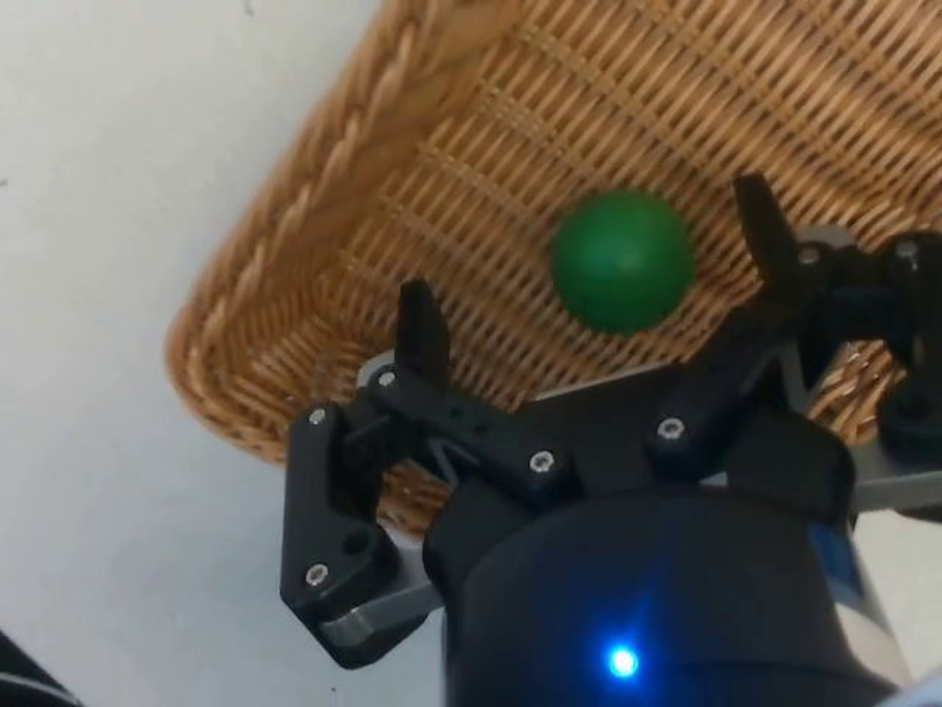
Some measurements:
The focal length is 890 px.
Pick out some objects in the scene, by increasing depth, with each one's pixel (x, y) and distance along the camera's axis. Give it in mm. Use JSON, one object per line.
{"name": "green ball", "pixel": [623, 262], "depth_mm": 264}
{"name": "brown wicker basket", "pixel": [449, 149], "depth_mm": 284}

